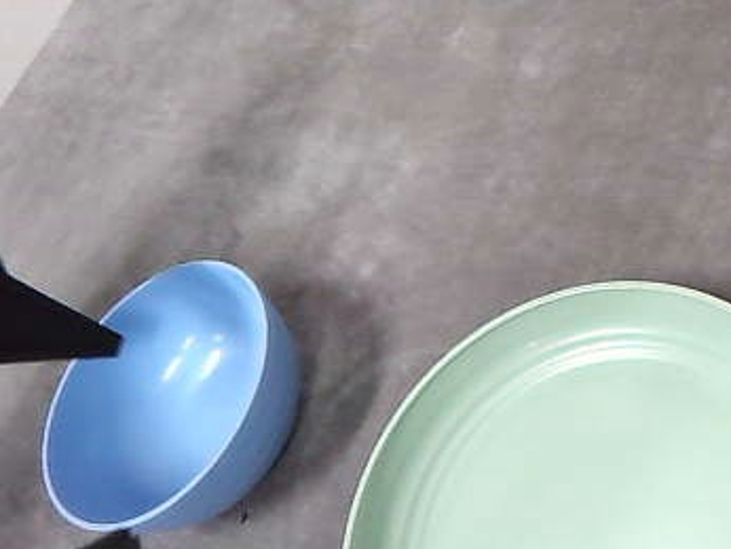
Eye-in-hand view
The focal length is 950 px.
The z-distance from the camera to the bowl at <180, 398> is 51.3 cm.
Point <389, 77> appears at a camera distance of 57.2 cm.
Of point <603, 427> and point <446, 269>, the shallower in depth is point <603, 427>.
Measured from the camera, point <178, 520> is 42.1 cm away.
When point <372, 212> and point <489, 499> are compared by distance to the camera, the closer is point <489, 499>.
